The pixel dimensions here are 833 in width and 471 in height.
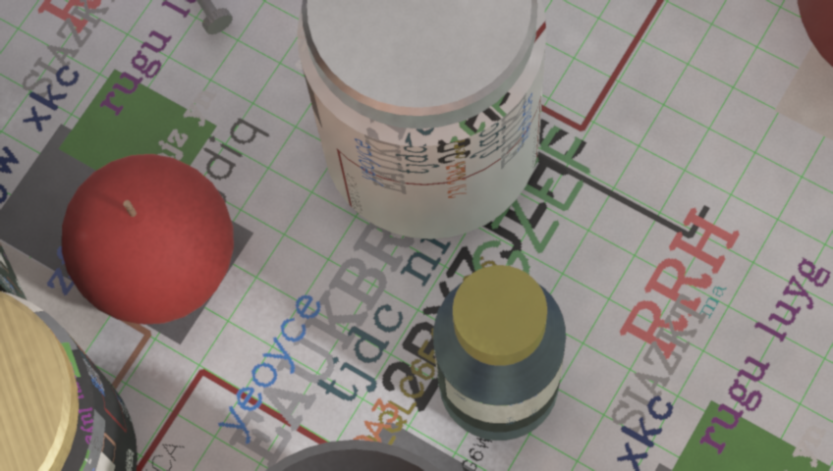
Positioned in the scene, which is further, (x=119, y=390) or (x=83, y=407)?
(x=119, y=390)

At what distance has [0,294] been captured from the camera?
1.859ft

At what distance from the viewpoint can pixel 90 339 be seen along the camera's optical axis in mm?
664

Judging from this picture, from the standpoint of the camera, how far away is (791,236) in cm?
66.6

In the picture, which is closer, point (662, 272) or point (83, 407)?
point (83, 407)

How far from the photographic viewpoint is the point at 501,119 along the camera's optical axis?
57.7 cm

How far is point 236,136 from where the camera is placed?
68.8 cm

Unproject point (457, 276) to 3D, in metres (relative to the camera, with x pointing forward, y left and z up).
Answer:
(0.666, -0.015, -0.015)

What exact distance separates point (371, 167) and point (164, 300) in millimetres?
89

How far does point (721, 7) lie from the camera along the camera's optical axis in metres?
0.697

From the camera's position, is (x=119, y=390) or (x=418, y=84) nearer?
(x=418, y=84)

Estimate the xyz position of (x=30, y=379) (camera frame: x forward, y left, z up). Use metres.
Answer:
(0.556, 0.121, -0.045)

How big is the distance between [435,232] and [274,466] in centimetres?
14.1

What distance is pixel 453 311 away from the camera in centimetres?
56.2

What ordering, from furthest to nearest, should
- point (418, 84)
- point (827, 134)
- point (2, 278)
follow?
point (827, 134), point (2, 278), point (418, 84)

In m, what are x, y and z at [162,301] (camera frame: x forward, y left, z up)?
(0.625, 0.090, -0.023)

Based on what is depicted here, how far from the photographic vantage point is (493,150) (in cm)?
59.9

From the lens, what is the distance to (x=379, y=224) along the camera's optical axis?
2.177 feet

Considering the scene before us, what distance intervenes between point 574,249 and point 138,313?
0.541 feet

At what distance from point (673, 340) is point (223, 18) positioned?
215 mm

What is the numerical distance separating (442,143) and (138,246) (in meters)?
0.118

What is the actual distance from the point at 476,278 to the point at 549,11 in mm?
172

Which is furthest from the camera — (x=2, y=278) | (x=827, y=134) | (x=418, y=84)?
(x=827, y=134)
